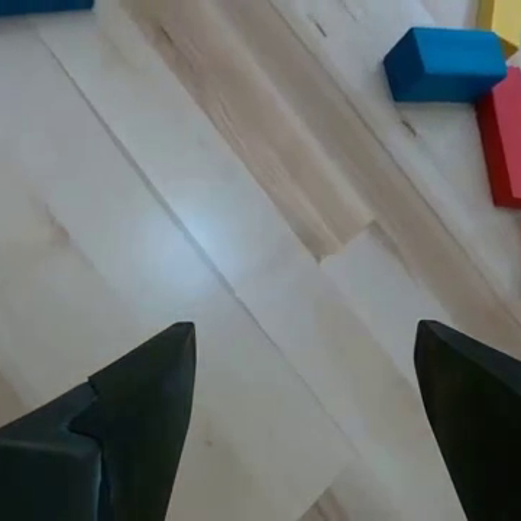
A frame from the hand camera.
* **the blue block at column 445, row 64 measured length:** 69mm
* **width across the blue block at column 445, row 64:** 39mm
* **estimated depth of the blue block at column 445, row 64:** 253mm
